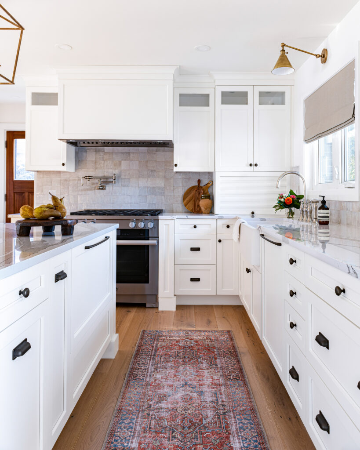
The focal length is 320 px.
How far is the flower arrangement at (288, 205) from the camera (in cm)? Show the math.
Opposite edges: (299, 194), (288, 217)
Physical size ≈ 22.7 cm
Size in pixels = sqrt((299 - 288)^2 + (217 - 194)^2) = 25 px
Distance from the camera = focal length * physical size / size in pixels = 320 * 22.7 / 25 = 290.6 cm
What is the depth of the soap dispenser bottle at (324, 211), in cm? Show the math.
Opposite edges: (323, 195), (323, 224)
Physical size ≈ 18.7 cm
Size in pixels = 224 - 195 = 29 px
Distance from the camera = focal length * physical size / size in pixels = 320 * 18.7 / 29 = 206.3 cm
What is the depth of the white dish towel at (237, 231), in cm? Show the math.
Opposite edges: (239, 218), (235, 242)
Physical size ≈ 21.4 cm
Size in pixels = sqrt((239 - 235)^2 + (242 - 218)^2) = 24 px
Distance from the camera = focal length * physical size / size in pixels = 320 * 21.4 / 24 = 285.3 cm
